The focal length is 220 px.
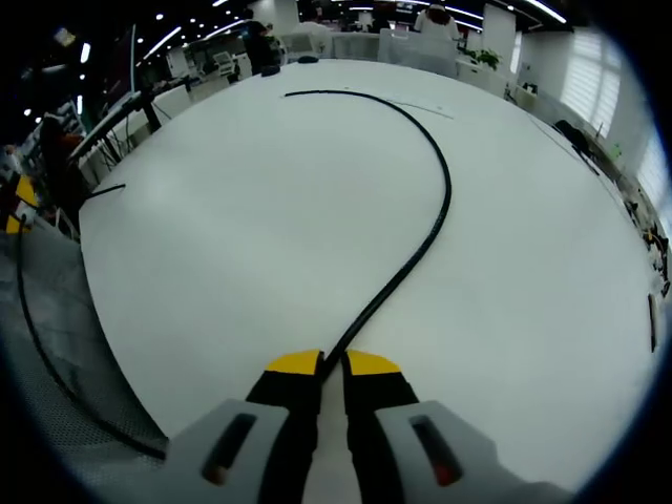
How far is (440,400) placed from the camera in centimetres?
10.9

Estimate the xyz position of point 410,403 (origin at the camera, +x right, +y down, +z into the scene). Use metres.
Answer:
(0.025, 0.051, 0.061)

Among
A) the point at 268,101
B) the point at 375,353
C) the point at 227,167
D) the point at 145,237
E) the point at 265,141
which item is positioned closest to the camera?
the point at 375,353

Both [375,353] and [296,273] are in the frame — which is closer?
[375,353]

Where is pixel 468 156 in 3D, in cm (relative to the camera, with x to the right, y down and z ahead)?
(18.7, -13.8, 25.1)

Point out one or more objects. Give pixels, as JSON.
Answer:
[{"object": "cable", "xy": [402, 273]}]

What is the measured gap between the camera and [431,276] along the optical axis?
6.23 inches

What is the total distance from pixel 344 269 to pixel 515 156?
0.376m

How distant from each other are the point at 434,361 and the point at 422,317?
0.032 meters

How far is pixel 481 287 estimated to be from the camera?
5.93 inches

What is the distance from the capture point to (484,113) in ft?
1.247

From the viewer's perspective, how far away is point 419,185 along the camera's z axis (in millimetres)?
214

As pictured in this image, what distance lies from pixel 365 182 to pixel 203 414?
9.84 inches

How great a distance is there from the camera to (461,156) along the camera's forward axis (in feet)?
0.820

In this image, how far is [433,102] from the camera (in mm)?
377

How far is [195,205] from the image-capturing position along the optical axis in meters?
0.212

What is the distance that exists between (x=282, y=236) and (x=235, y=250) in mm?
43

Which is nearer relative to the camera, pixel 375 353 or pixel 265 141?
pixel 375 353
